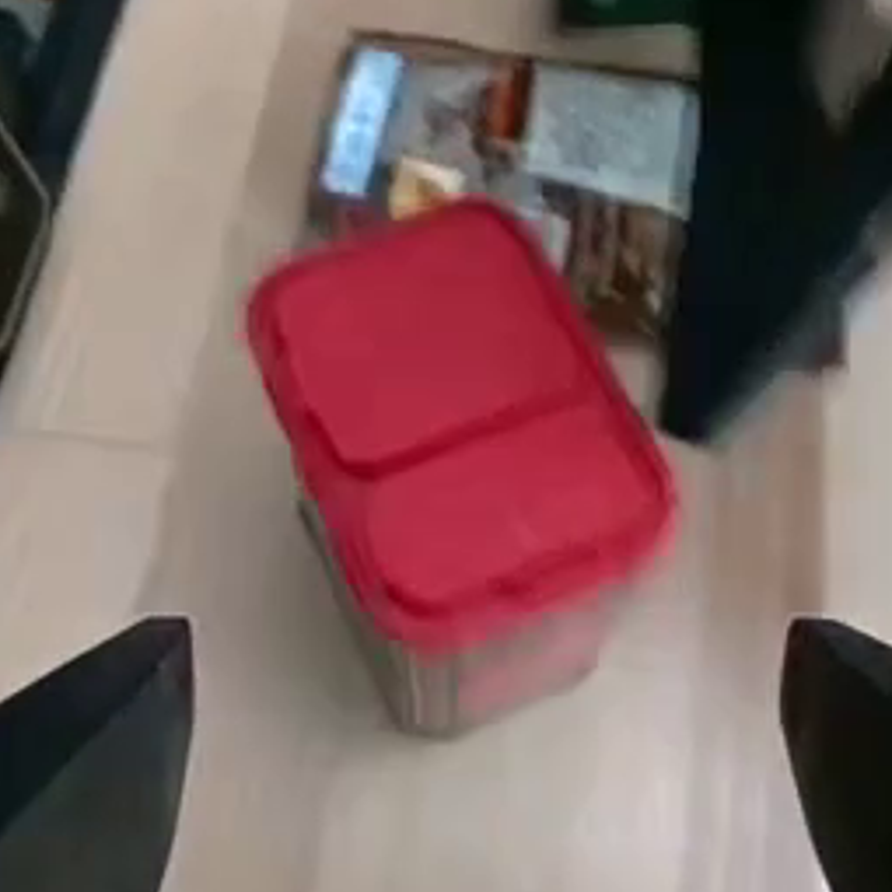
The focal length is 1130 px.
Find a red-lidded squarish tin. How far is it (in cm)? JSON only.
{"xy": [480, 456], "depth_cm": 15.8}
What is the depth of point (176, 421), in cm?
25.3
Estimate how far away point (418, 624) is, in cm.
15.2
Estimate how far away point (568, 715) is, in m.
0.224
